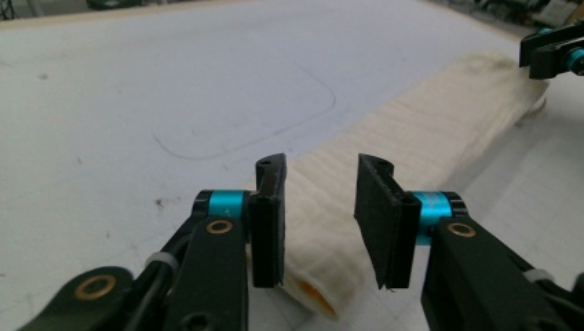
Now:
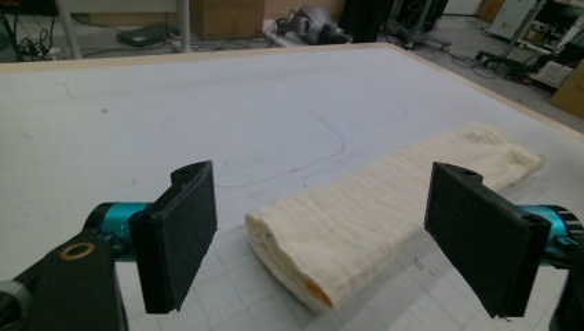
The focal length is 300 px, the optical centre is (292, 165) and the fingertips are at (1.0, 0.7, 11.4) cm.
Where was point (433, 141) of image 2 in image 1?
[430, 82]
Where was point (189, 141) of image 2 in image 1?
[150, 106]
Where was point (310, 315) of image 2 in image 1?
[303, 313]
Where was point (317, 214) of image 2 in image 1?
[308, 189]
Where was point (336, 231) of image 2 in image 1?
[334, 206]
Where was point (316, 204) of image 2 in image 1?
[305, 177]
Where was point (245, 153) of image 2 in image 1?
[218, 117]
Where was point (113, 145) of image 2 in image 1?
[54, 117]
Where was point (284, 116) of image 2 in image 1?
[264, 71]
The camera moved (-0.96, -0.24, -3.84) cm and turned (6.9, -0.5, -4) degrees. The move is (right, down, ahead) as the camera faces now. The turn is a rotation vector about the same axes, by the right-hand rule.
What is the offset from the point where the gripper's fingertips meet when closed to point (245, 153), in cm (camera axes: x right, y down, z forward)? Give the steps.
In image 1: (218, 117)
Lens distortion: small
Without the rotation = (218, 117) rotated by (-6.9, 0.5, 4) degrees = (224, 149)
Parallax in x = 224 − 245 = -21 px
Pixels from centre = 224 − 292 = -68 px
Depth = (focal length × move right − pixels from centre × move ahead) ÷ parallax = (300 × (-0.96) − (-68) × (-3.84)) ÷ (-21) = (-288 − 261.12) ÷ (-21) = -549.12 ÷ (-21) = 26.1 cm
Right of the camera = (x − centre x) × depth ÷ focal length = (245 − 292) × 26.1 ÷ 300 = -4.1 cm
Down from the camera = (y − centre y) × depth ÷ focal length = (153 − 165) × 26.1 ÷ 300 = -1.0 cm
From the fingertips = (right, down, depth) − fingertips = (-4.1, -1.0, 26.1) − (1.0, 0.7, 11.4) = (-5.1, -1.7, 14.7) cm
Would closing now pinch that exact spot? no
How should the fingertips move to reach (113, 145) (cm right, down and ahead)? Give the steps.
In image 1: (54, 117)
Lens distortion: small
Without the rotation = (54, 117) rotated by (-6.9, 0.5, 4) degrees = (64, 138)
Parallax in x = 64 − 113 = -49 px
Pixels from centre = 64 − 292 = -228 px
Depth = (focal length × move right − pixels from centre × move ahead) ÷ parallax = (300 × (-0.96) − (-228) × (-3.84)) ÷ (-49) = (-288 − 875.52) ÷ (-49) = -1163.52 ÷ (-49) = 23.7 cm
Right of the camera = (x − centre x) × depth ÷ focal length = (113 − 292) × 23.7 ÷ 300 = -14.1 cm
Down from the camera = (y − centre y) × depth ÷ focal length = (145 − 165) × 23.7 ÷ 300 = -1.6 cm
From the fingertips = (right, down, depth) − fingertips = (-14.1, -1.6, 23.7) − (1.0, 0.7, 11.4) = (-15.1, -2.3, 12.3) cm
Would closing now pinch that exact spot? no
